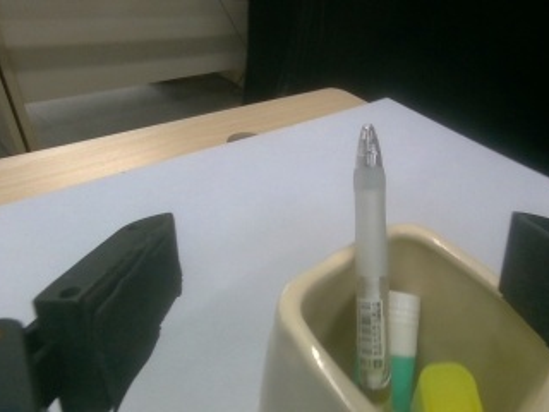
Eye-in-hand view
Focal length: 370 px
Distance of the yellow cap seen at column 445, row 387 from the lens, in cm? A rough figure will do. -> Around 9 cm.
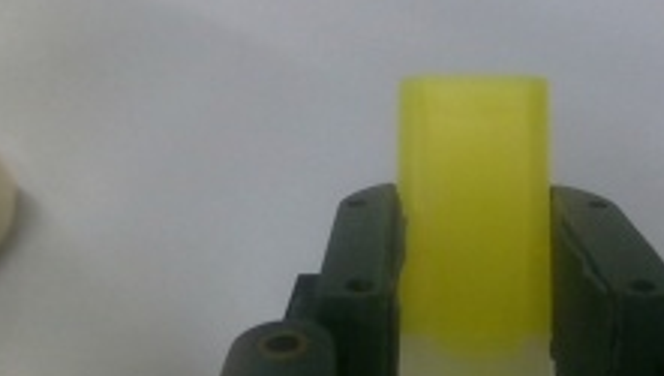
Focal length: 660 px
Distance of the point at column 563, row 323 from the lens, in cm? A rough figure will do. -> Around 9 cm.
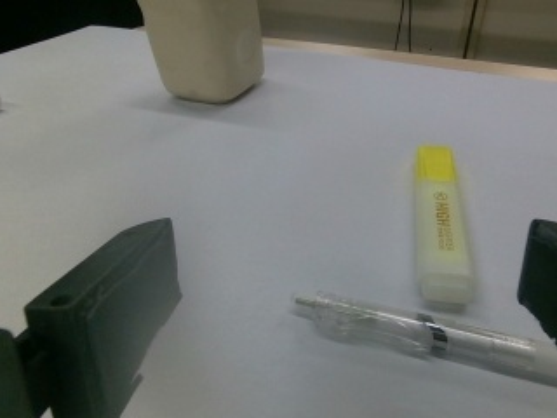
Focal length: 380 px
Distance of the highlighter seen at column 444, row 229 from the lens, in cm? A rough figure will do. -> Around 18 cm.
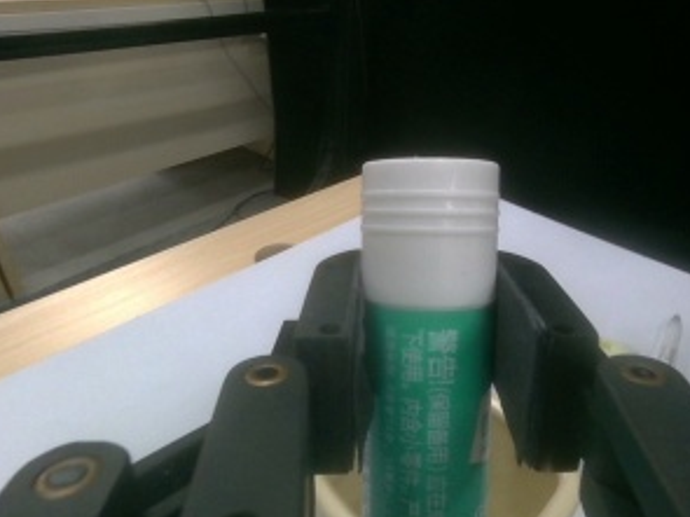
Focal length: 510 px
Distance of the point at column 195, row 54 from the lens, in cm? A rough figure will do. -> Around 158 cm.
